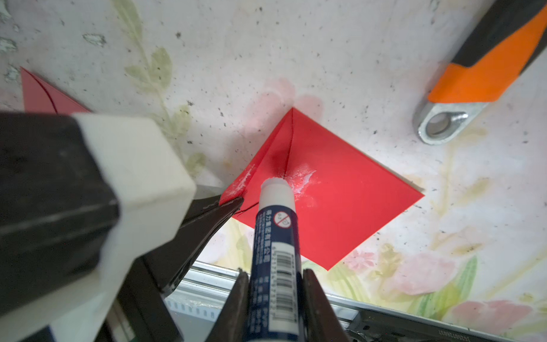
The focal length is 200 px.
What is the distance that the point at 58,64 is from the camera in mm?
136

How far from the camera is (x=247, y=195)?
0.17 metres

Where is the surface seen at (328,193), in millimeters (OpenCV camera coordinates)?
(43, 16, 156)

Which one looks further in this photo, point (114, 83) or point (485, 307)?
point (485, 307)

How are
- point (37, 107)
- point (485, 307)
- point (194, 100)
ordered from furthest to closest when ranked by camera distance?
point (485, 307) → point (37, 107) → point (194, 100)

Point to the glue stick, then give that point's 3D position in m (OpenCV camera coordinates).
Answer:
[275,222], at (0.001, 0.025, 0.104)

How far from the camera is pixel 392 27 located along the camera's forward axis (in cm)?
9.9

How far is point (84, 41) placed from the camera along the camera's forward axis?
0.13 metres

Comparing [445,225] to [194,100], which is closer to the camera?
[194,100]

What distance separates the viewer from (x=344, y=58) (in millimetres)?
109

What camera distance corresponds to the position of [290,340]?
62 millimetres

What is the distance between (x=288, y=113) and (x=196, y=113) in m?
0.06

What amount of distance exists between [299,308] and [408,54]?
125 millimetres

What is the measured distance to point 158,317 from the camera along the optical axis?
3.73 inches

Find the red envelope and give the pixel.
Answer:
(346, 207)

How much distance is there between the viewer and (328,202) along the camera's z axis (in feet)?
0.53

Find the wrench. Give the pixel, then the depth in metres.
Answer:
[485,64], 0.090 metres

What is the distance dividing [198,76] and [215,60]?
0.01 m

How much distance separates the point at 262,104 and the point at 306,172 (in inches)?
2.20

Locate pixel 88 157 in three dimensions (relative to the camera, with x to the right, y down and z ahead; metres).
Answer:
(-0.041, -0.003, 0.044)
